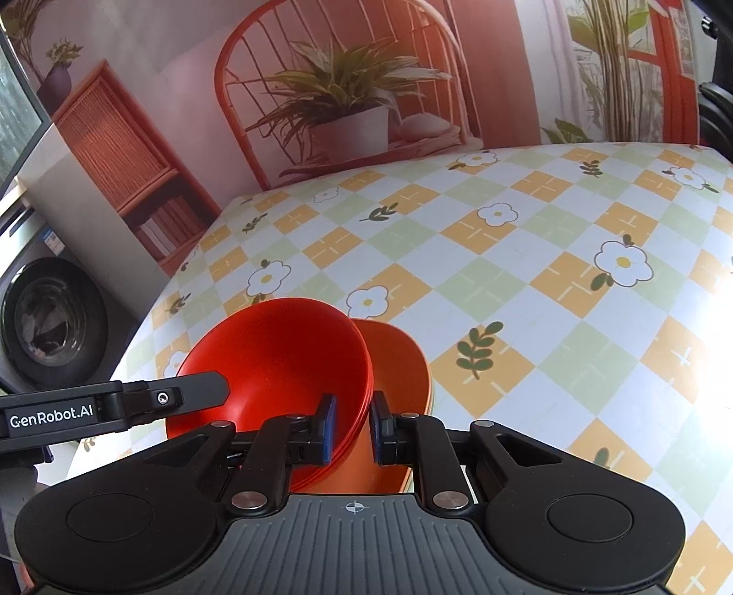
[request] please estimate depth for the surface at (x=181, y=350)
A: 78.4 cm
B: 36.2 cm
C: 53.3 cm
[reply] B
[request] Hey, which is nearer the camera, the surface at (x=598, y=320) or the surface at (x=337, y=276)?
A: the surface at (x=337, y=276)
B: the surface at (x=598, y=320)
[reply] B
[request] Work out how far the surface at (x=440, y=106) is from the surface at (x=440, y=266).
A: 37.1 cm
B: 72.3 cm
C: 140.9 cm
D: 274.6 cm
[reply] A
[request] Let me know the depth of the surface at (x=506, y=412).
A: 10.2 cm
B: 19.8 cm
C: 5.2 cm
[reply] B
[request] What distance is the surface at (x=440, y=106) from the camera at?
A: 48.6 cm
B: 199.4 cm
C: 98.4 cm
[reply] A
